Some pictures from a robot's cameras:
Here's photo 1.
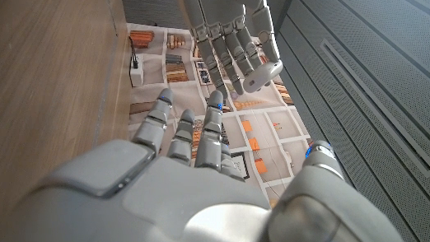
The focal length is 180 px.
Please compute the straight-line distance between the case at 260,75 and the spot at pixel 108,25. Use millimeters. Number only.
559
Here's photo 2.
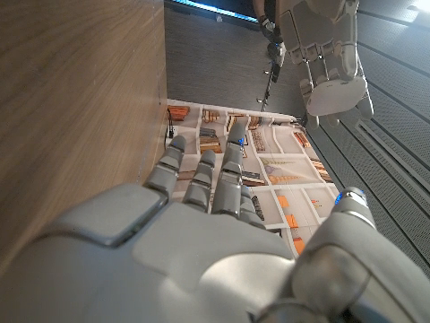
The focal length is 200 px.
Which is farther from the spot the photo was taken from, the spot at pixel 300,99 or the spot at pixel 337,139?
spot at pixel 300,99
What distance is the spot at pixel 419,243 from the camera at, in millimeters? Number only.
1030
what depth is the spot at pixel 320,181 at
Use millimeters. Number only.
937
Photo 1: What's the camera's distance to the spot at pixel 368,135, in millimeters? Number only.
1229
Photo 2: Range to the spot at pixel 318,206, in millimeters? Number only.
826
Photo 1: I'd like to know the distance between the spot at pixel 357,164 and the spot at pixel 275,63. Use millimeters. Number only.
1518
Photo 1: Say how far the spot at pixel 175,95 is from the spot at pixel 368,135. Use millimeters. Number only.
1331
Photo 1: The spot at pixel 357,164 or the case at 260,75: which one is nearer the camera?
case at 260,75
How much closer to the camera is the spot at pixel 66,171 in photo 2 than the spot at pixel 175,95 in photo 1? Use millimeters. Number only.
668
